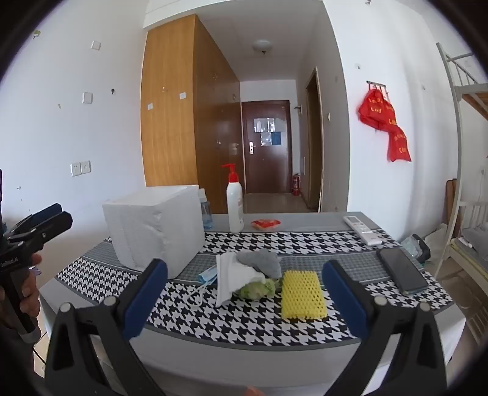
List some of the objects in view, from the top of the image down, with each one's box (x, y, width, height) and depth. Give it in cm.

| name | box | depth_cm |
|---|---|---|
| red bag | [358, 88, 53, 74] | 99.2 |
| white pump bottle | [222, 164, 22, 69] | 52.1 |
| white foam box | [102, 185, 103, 94] | 32.2 |
| clear blue bottle | [199, 188, 14, 42] | 59.6 |
| white remote control | [343, 216, 39, 30] | 41.2 |
| red plastic packet | [251, 219, 30, 12] | 55.4 |
| gray cloth | [236, 249, 46, 30] | 31.6 |
| white cloth | [215, 252, 50, 55] | 29.2 |
| blue face mask | [183, 265, 34, 44] | 33.6 |
| yellow foam net | [282, 270, 45, 49] | 26.6 |

